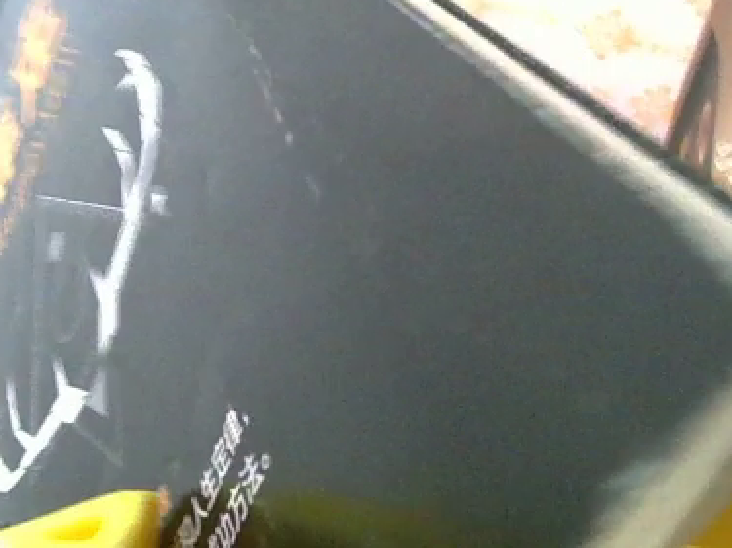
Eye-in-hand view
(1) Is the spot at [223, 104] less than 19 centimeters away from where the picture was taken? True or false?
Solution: True.
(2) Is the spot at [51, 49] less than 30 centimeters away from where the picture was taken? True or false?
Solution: True.
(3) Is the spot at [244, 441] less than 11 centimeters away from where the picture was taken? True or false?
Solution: True.
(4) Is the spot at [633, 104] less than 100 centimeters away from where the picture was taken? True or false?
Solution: True.
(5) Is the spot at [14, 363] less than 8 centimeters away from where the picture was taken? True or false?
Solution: False.
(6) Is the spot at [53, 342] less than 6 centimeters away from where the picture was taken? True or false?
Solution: False.
